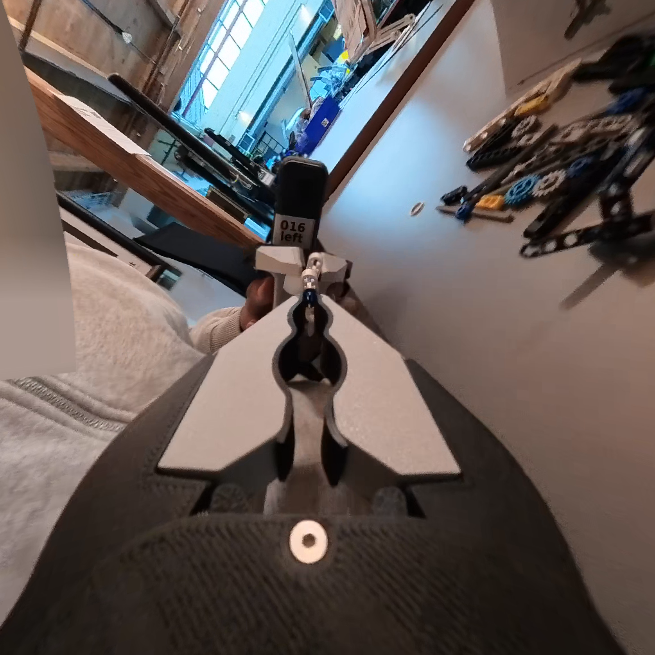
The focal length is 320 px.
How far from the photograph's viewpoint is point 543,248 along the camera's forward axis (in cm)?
15.0

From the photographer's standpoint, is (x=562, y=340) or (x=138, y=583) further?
(x=562, y=340)

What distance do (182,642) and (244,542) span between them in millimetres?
13

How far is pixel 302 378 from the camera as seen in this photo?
290 mm

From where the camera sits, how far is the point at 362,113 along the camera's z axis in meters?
0.897

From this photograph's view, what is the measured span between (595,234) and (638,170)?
0.087ft

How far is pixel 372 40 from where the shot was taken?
1017 millimetres

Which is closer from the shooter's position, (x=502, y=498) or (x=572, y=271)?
(x=502, y=498)

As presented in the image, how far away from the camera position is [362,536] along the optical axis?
51 millimetres

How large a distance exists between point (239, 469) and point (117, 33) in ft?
19.230

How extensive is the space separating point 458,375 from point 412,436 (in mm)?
113

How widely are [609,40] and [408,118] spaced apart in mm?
388

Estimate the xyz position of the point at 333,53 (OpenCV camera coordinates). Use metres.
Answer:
(0.069, -4.206, 4.800)

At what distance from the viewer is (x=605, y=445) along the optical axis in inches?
4.38

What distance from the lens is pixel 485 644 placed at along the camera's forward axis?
0.138ft

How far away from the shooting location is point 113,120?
14.775 feet

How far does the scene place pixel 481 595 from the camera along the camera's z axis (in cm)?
4.6

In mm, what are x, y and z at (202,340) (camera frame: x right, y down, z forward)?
(-144, 14, 352)

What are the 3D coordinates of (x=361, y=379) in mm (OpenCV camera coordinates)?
(9, 14, 88)

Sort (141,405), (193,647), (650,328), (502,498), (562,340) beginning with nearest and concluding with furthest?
(193,647) < (502,498) < (650,328) < (562,340) < (141,405)

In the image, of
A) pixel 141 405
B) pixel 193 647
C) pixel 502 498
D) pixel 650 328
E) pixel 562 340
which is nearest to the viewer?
pixel 193 647

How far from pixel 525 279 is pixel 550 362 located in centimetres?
5.5

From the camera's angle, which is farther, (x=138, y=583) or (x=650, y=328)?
(x=650, y=328)
